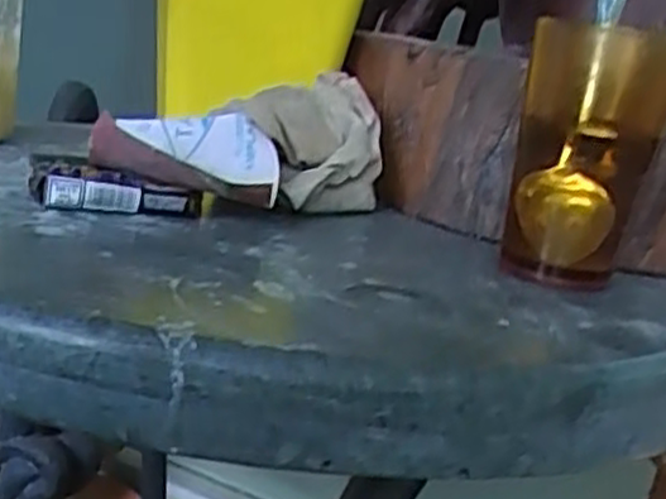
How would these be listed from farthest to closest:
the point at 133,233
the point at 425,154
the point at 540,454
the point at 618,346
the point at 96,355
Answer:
the point at 425,154 → the point at 133,233 → the point at 618,346 → the point at 540,454 → the point at 96,355

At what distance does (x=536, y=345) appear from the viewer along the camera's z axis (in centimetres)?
36.8

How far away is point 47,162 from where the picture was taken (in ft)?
1.496

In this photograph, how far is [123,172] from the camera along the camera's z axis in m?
0.465

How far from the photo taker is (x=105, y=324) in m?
0.301

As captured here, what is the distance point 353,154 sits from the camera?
0.544 meters

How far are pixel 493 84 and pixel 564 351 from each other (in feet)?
0.787

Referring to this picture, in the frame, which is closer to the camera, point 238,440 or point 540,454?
point 238,440

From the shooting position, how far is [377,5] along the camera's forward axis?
29.52 inches

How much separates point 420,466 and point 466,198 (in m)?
0.259

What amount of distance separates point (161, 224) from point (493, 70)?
9.11 inches

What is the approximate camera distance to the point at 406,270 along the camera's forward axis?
0.445m

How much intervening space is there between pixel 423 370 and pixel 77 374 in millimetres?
121

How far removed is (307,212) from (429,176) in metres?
0.089

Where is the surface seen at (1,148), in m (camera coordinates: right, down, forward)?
(-0.213, -0.066, 0.566)

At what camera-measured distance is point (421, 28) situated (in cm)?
71.0

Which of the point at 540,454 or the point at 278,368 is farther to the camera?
the point at 540,454

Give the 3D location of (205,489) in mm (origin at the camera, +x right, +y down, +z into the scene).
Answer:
(-144, 273, 1000)

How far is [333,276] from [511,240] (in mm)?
119

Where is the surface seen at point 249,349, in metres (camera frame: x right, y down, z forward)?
(-0.028, 0.034, 0.305)

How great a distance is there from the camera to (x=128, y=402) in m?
0.300

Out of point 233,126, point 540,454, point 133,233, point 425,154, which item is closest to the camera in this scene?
point 540,454

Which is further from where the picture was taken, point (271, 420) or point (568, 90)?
point (568, 90)
